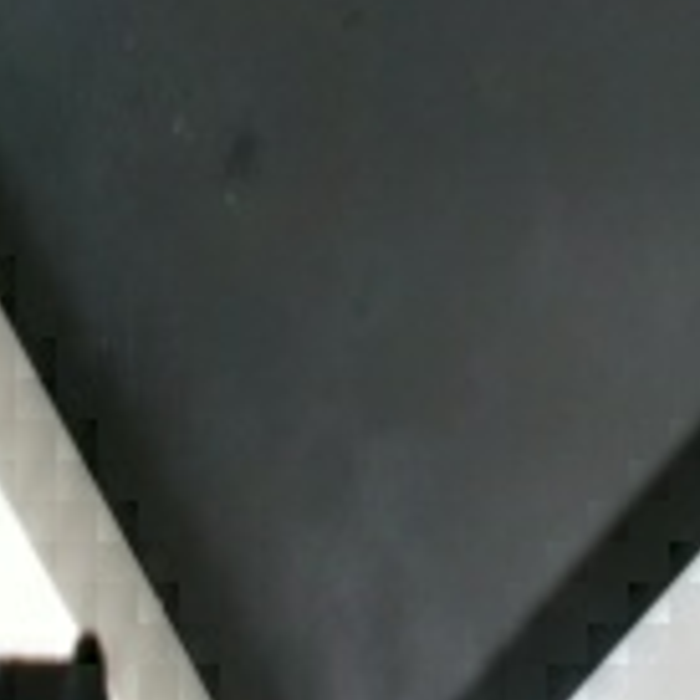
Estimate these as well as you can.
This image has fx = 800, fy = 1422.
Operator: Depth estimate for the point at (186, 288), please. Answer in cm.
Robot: 20.5
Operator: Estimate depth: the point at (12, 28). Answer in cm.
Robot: 19.3
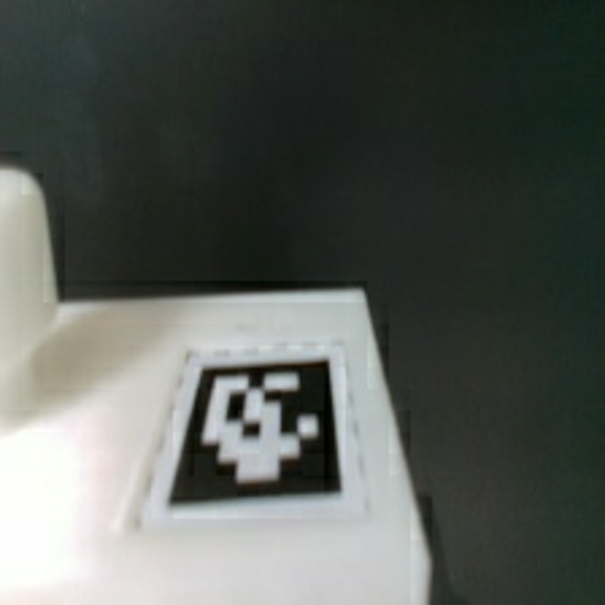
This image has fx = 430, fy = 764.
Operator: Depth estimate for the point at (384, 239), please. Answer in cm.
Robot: 13.0
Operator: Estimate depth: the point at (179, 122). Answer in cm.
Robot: 12.3
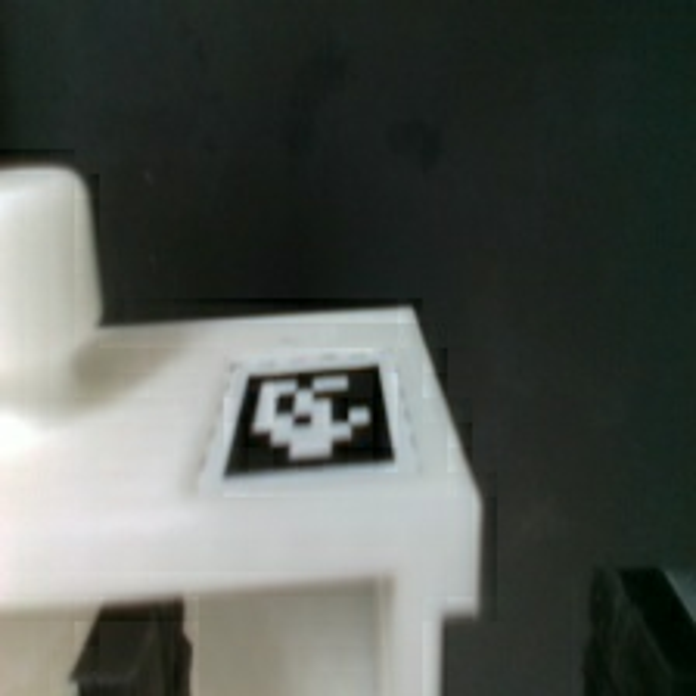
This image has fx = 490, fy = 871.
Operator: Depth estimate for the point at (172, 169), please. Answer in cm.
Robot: 13.2
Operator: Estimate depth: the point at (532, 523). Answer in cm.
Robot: 15.7
